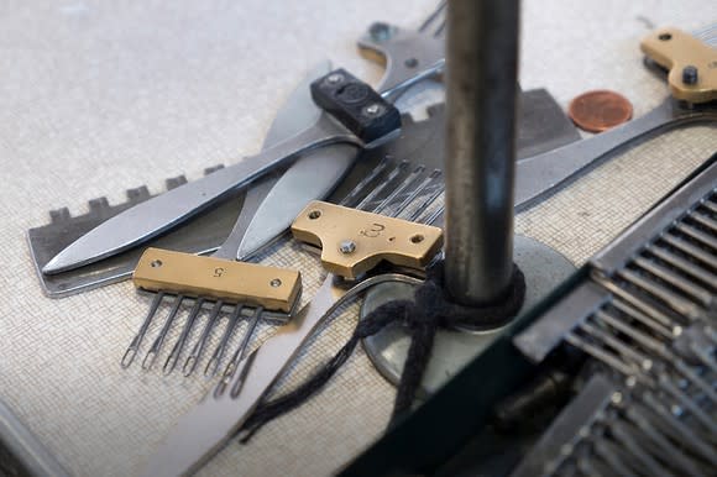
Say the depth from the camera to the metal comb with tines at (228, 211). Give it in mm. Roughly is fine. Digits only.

385

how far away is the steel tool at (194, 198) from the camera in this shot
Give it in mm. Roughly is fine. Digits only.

383

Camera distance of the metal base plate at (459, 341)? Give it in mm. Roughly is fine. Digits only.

341

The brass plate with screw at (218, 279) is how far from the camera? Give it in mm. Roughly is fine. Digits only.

357

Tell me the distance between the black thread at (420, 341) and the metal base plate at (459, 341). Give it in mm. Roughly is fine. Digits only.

10

